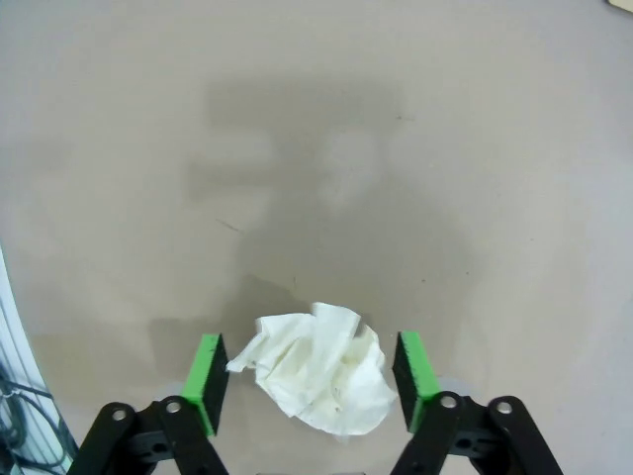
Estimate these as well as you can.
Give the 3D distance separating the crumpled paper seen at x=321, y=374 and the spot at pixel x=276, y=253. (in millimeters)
Looks like 52mm.

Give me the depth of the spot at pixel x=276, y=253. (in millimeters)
Depth: 147mm.

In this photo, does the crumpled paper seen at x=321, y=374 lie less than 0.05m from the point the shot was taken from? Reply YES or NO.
NO

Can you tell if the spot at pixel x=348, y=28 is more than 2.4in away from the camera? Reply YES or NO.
YES

